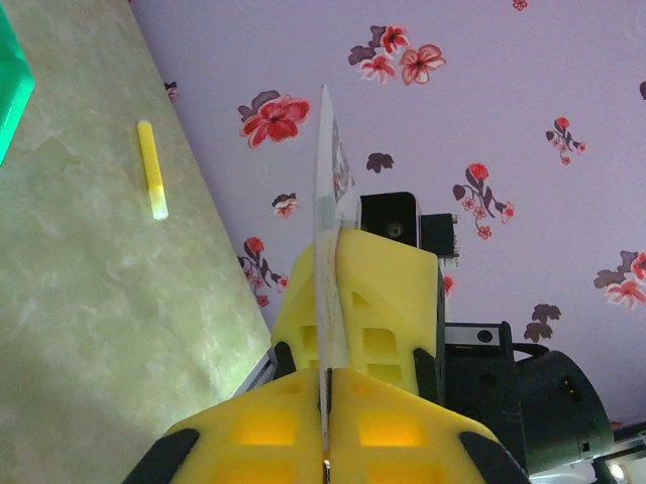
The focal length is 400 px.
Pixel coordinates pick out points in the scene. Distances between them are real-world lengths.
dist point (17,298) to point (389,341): 25 cm
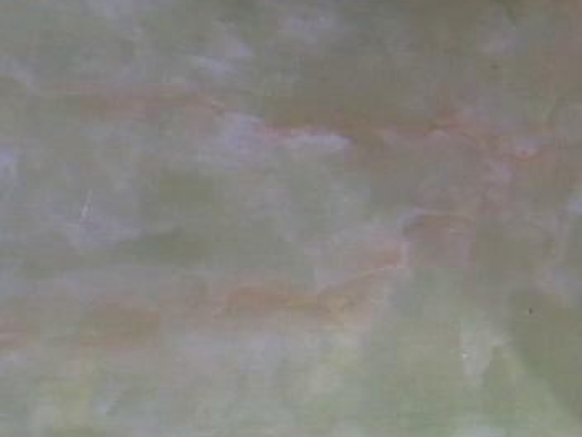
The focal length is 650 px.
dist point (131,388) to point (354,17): 12 cm
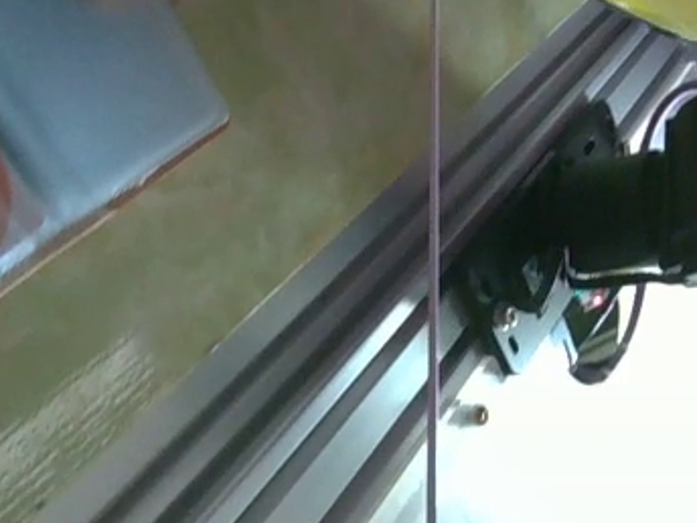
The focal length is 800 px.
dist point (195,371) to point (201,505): 4 cm
